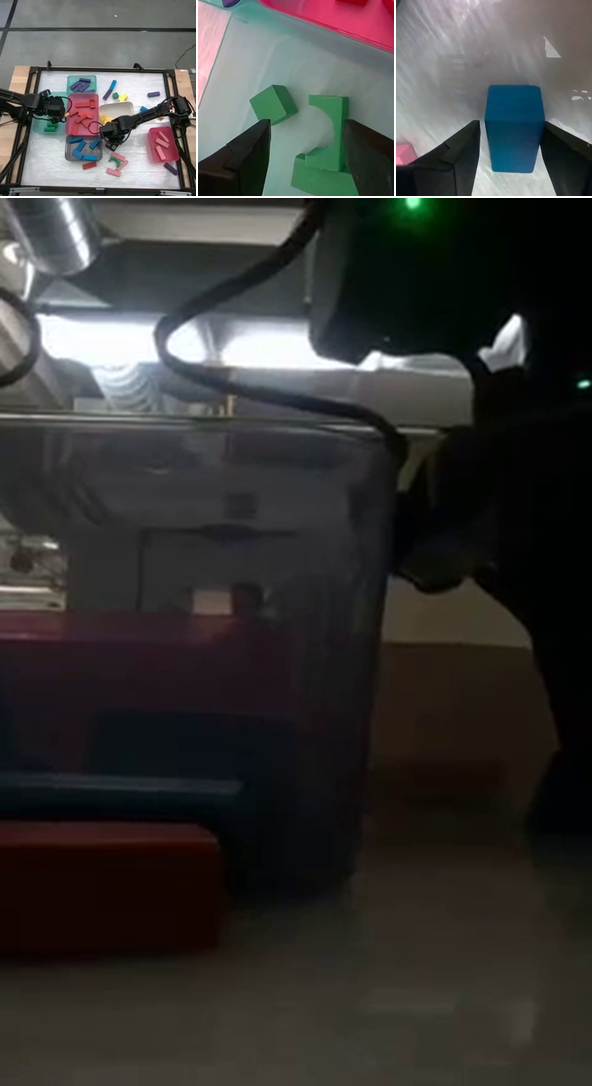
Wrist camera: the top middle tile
Confirm or deny: the green cube at (273, 103) is wider than 6 centimeters. Return JSON.
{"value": false}

Report the depth value at the green arch at (337, 133). Report lengths in cm. Return JSON.
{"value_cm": 17.9}

